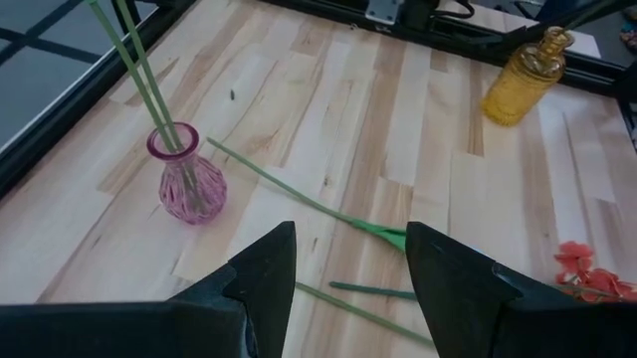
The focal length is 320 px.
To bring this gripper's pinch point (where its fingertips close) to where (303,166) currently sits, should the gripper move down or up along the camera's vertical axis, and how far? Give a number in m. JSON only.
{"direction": "up", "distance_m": 0.037}

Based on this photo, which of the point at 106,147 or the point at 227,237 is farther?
the point at 106,147

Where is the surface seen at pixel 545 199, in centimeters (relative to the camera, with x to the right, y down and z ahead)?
(28.1, 2.2, 40.1)

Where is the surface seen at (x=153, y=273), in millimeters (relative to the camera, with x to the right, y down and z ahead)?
(-156, 85, 297)

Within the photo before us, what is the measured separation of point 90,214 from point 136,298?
10.4cm

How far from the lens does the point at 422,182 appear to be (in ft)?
1.284

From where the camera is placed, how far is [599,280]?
11.65 inches

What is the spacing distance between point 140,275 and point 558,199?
0.484 m

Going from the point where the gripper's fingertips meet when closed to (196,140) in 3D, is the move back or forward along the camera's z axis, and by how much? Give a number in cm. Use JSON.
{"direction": "forward", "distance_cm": 13.9}

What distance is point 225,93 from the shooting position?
429 mm

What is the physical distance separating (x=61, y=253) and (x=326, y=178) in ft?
0.887

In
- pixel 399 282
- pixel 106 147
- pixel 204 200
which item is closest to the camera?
pixel 204 200

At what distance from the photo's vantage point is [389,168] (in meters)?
0.396

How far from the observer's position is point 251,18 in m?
0.526

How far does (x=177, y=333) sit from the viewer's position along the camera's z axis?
3.7 cm

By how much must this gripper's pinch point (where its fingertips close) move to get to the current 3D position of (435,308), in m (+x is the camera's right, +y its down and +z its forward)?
(0.020, 0.014, -0.025)

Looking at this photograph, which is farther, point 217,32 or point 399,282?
point 217,32

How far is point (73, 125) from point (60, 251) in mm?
156

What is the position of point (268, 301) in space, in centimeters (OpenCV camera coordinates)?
(-1.2, 2.7, 7.2)

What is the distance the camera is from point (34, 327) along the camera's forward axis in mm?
36

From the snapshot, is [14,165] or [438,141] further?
[438,141]

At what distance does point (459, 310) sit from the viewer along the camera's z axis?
0.073 metres

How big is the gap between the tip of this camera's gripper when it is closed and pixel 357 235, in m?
0.239

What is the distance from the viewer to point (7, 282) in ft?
0.911

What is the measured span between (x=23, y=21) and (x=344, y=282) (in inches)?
91.37

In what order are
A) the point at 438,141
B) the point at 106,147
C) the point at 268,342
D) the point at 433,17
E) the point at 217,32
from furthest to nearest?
1. the point at 433,17
2. the point at 217,32
3. the point at 438,141
4. the point at 106,147
5. the point at 268,342

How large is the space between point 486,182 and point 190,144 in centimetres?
34.6
